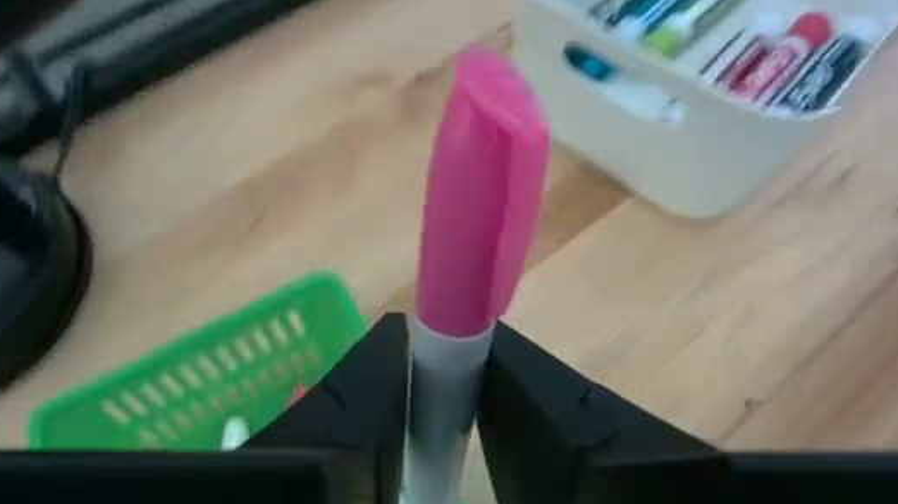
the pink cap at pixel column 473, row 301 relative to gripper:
Right by 0.2 cm, up by 2.0 cm, back by 2.3 cm.
